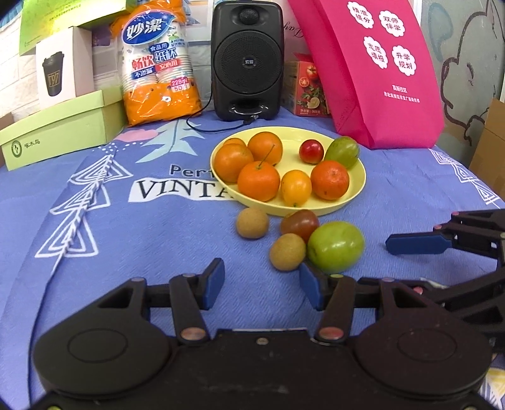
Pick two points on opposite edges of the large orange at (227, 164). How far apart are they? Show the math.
True span ≈ 4.3 cm
Endpoints: (218, 176), (243, 145)
Span in the image = √((243 − 218)² + (176 − 145)²) = 40 px
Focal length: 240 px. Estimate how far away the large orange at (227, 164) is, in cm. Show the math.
Depth = focal length × true span / span in the image = 240 × 4.3 / 40 = 25.8 cm
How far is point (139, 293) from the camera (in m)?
0.079
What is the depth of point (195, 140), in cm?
32.8
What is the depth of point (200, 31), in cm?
38.3
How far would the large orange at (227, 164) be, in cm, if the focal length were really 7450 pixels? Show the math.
Depth = focal length × true span / span in the image = 7450 × 4.3 / 40 = 800.9 cm
